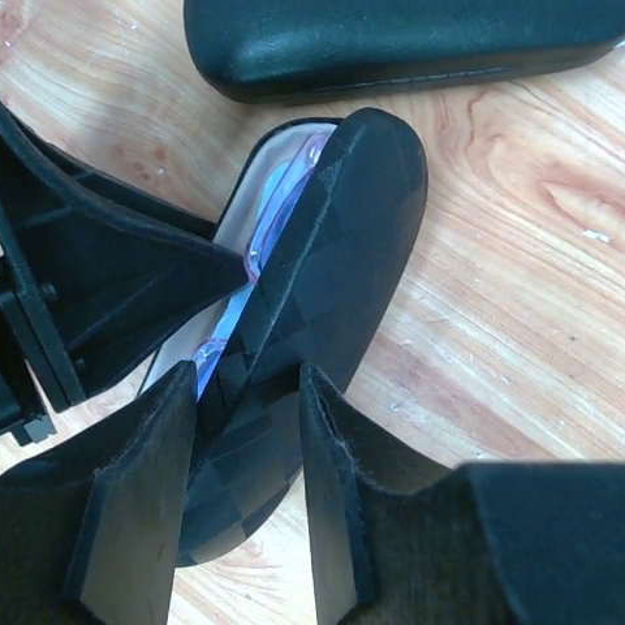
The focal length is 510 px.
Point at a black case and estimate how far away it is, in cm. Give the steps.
Location: (274, 48)
Endpoints: (190, 50), (610, 50)
Size in the image = 610 − 190 = 420 px
True size ≈ 14.5 cm
Depth = focal length × true size ÷ size in the image = 510 × 14.5 ÷ 420 = 17.6 cm
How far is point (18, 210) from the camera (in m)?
0.122
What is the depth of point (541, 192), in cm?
19.7
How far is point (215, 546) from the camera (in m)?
0.158
